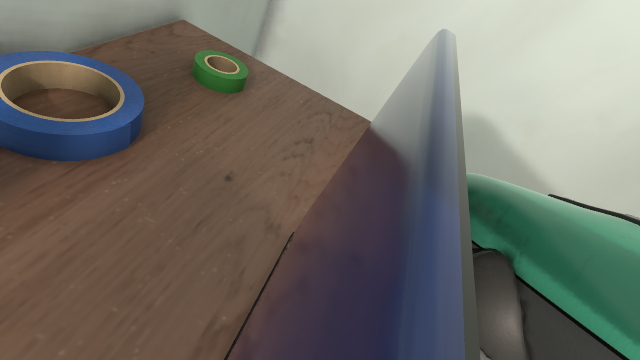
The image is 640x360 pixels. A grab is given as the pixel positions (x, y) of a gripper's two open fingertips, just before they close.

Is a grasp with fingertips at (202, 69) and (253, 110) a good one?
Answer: No

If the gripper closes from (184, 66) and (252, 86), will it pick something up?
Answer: Yes

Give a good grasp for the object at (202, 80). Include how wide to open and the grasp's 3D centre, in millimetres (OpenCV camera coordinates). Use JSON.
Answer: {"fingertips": [[183, 63], [253, 85]], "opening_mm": 83, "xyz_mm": [-120, -125, 431]}

